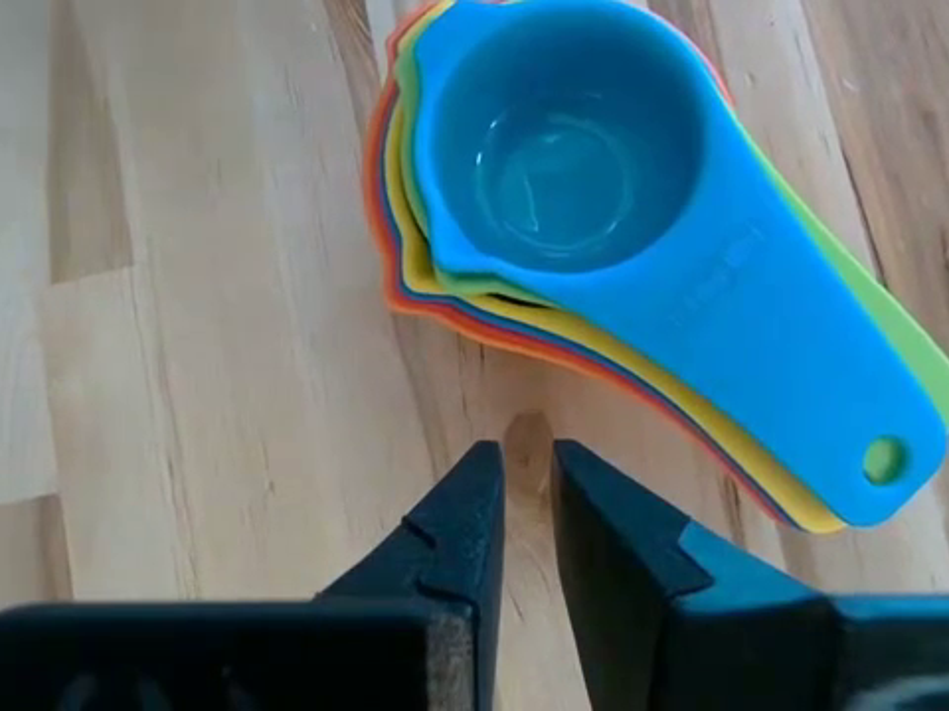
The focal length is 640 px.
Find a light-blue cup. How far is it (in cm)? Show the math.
Pixel: (605, 204)
Endpoints: (418, 62), (906, 366)
Apparent size = √((906 − 418)² + (366 − 62)²) = 575 px
Actual size ≈ 11.7 cm
Depth = focal length × actual size / apparent size = 640 × 11.7 / 575 = 13.0 cm
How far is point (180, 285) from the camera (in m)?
0.212
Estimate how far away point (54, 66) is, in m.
0.225
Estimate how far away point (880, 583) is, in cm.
18.0
